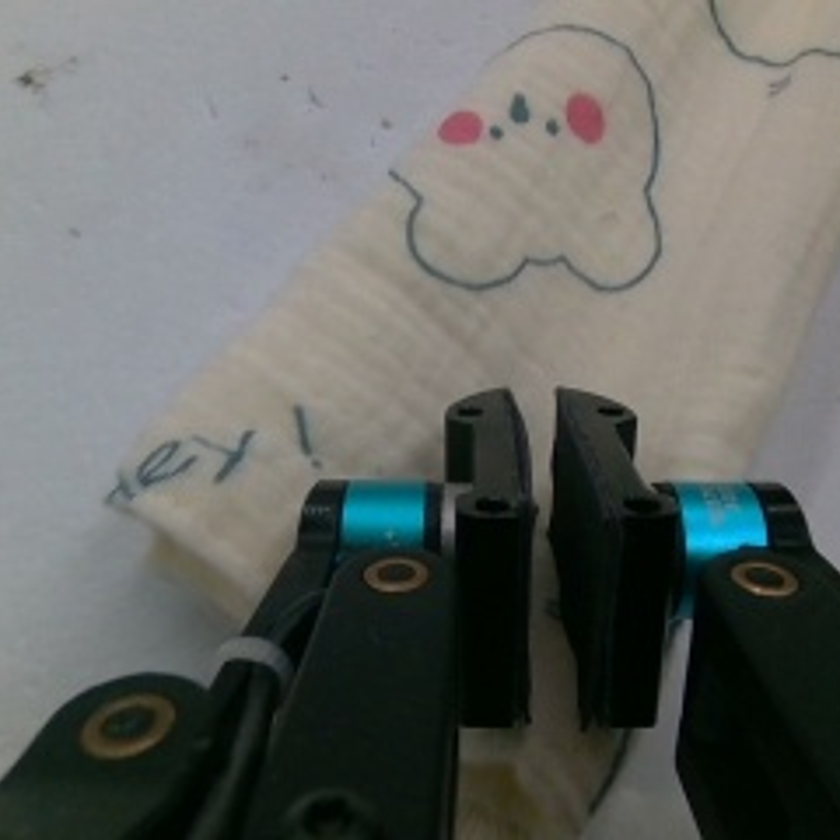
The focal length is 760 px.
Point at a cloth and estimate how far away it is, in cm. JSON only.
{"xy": [589, 250], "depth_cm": 13.2}
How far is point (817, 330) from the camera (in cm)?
13.3
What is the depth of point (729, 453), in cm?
10.9
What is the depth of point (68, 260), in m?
0.137
